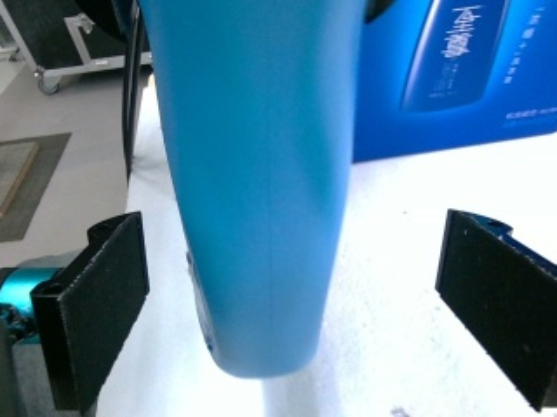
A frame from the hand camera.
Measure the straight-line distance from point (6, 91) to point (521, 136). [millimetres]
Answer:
around 2746 mm
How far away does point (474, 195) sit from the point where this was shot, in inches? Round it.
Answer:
around 12 in
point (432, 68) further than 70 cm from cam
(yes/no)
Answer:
no
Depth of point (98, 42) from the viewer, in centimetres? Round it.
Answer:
around 173 cm
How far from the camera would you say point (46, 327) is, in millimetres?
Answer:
around 62 mm
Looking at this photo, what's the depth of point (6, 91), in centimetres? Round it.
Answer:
around 221 cm
